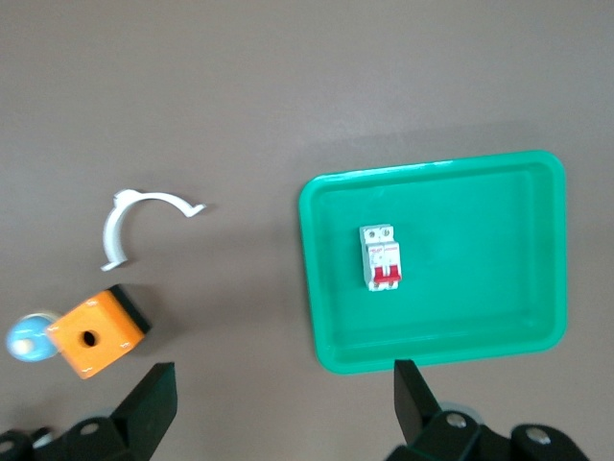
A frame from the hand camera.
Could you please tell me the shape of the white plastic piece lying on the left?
A curved arc
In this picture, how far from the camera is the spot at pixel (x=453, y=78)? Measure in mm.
459 mm.
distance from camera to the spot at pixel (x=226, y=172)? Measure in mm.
474 mm.
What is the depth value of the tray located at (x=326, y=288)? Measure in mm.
494 mm.
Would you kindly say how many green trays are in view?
One green tray
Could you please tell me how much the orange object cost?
Sorry, the photo can't tell me
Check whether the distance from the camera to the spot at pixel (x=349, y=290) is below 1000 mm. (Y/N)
Y.
